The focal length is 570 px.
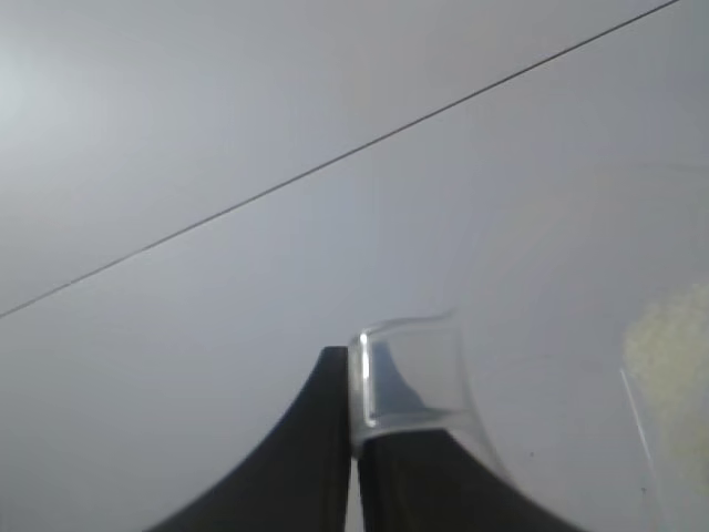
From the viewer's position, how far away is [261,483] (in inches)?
2.80

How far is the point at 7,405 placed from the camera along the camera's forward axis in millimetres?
452

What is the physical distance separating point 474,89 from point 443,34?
0.054 meters

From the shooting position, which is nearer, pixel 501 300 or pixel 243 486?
pixel 243 486

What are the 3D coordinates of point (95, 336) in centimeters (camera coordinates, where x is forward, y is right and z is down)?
(45.6, -21.0, 6.8)

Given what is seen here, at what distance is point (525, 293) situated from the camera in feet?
1.402

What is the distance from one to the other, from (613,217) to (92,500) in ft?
1.457

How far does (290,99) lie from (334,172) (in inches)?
3.00

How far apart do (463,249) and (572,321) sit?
9.5 centimetres

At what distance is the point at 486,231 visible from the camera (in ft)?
1.432

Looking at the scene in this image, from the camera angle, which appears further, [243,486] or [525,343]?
[525,343]

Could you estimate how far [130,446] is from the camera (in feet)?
1.421

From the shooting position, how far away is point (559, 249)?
1.439 feet

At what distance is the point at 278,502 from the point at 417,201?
38.9 cm

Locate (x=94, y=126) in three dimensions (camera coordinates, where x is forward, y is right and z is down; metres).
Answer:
(0.496, -0.230, -0.107)

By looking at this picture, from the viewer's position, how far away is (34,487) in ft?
1.427

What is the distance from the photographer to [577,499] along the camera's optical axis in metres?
0.402

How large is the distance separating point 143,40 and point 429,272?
1.058ft

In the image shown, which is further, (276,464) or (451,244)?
(451,244)

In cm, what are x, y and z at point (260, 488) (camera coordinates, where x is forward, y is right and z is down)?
(7.0, -1.2, 2.9)

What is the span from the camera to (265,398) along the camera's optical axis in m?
0.426
